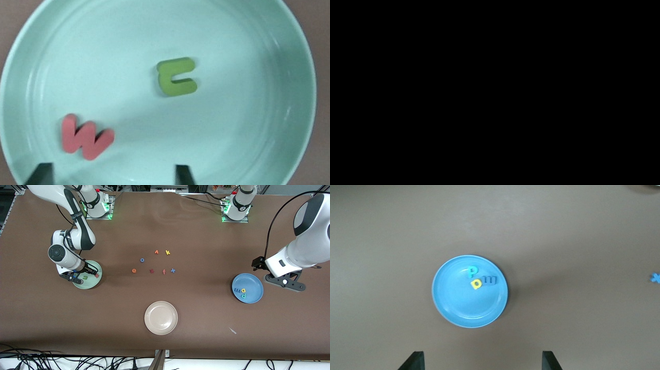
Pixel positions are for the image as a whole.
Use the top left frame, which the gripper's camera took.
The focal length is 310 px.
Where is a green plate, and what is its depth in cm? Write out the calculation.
Location: (254, 18)
Edge pixels: (5, 157), (305, 39)
Apparent span = sqrt((305 - 5)**2 + (157 - 39)**2) = 322 px
Physical span ~ 19.6 cm
Depth = focal length * physical span / apparent span = 310 * 19.6 / 322 = 18.9 cm
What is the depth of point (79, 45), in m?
0.20
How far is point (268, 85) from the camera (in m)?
0.21
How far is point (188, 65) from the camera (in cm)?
20.6
